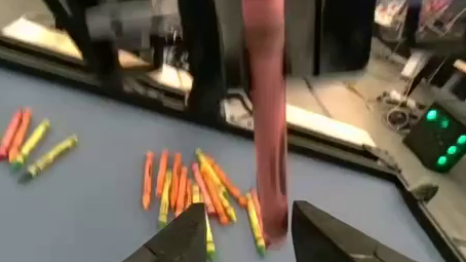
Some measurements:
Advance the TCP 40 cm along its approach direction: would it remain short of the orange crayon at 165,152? nope
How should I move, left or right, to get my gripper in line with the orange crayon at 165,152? I'd say left.
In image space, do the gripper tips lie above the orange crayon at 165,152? Nope.
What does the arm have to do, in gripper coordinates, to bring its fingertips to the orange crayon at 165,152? It's 7.2 cm to the left, 8.2 cm down and 31.1 cm forward in the gripper's frame.
